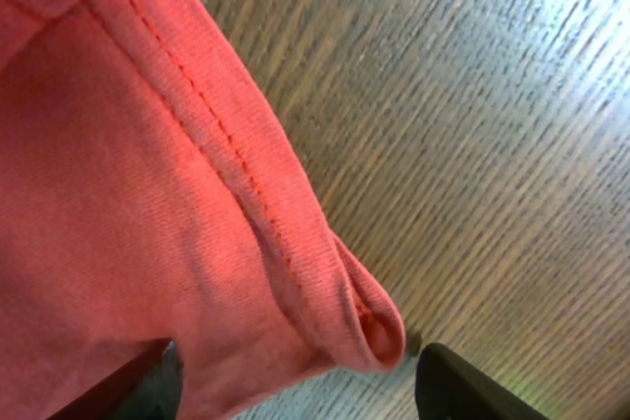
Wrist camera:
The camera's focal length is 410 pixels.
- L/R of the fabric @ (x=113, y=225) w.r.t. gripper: left
